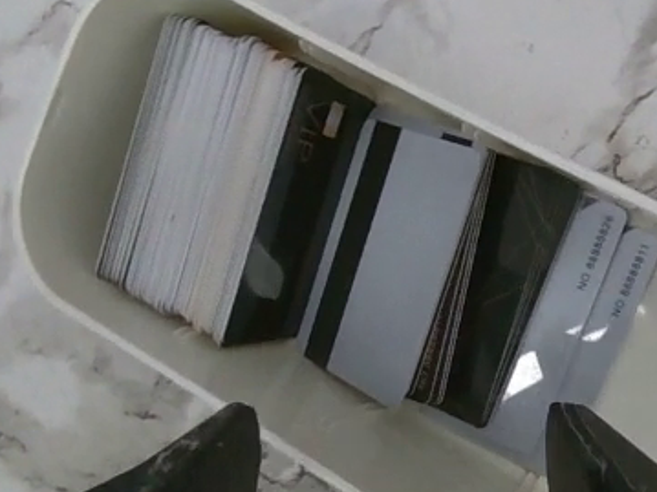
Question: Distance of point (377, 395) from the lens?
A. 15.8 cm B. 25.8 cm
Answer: B

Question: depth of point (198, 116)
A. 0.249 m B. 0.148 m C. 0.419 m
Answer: A

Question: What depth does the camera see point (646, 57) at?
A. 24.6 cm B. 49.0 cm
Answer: A

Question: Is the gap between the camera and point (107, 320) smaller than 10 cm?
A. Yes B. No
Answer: B

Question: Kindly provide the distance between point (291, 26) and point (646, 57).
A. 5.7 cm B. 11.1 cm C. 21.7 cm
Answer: B

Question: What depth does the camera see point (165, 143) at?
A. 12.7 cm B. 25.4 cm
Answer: B

